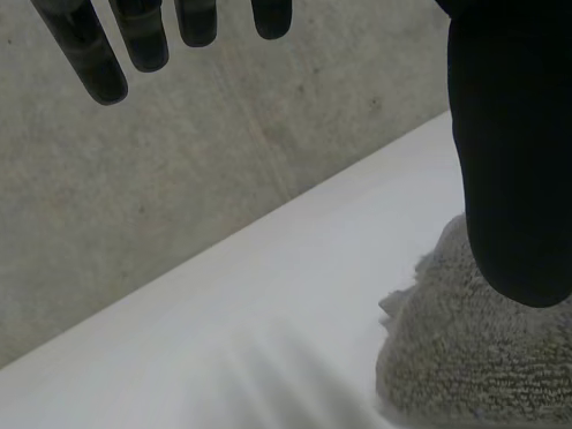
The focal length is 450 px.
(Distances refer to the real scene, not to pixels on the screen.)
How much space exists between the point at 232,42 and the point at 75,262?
0.396 metres

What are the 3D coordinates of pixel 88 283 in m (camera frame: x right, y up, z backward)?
(-0.285, -0.099, -0.653)

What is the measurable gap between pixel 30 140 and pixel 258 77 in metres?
0.336

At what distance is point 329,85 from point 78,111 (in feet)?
1.257

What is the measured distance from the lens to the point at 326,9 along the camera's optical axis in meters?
0.724

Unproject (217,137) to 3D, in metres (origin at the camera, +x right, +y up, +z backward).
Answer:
(-0.105, 0.117, -0.690)

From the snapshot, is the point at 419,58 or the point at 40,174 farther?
the point at 419,58

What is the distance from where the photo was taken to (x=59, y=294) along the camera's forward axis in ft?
2.106

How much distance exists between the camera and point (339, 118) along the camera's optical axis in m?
0.755

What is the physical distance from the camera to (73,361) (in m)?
0.526

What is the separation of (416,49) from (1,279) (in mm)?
746

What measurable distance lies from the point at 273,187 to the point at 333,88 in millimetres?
193

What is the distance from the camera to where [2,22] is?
22.65 inches

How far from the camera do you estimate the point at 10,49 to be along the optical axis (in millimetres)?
582

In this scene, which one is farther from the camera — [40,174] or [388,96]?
[388,96]

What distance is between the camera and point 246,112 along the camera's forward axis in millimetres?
700

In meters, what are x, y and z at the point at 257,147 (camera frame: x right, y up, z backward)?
(-0.045, 0.107, -0.714)

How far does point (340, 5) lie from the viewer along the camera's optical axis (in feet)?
2.397

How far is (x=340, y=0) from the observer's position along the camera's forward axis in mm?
730

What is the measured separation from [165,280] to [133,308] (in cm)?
6.5
